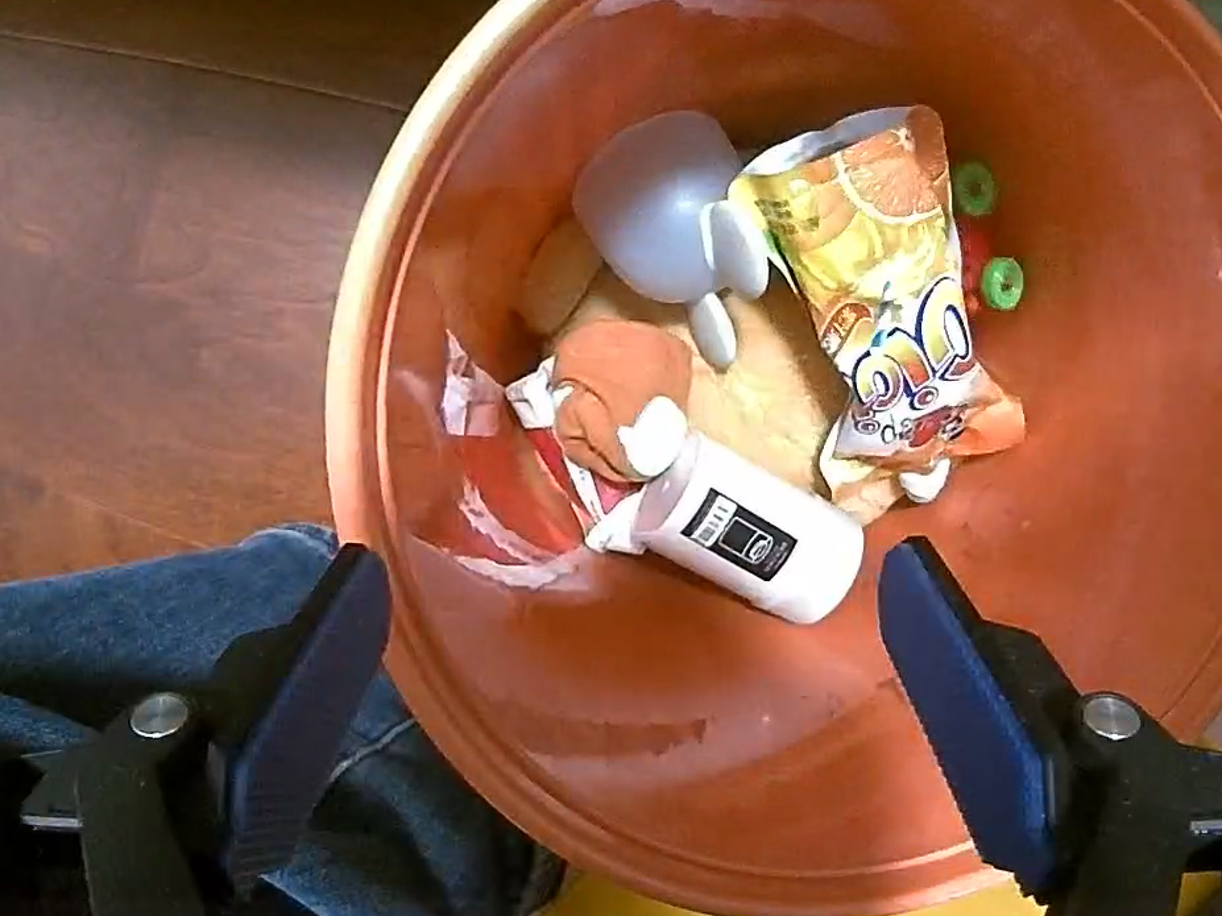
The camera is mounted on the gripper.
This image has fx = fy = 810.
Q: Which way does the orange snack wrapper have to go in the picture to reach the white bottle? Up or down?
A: down
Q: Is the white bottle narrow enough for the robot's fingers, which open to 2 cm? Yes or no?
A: no
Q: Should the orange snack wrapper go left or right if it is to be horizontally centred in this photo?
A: left
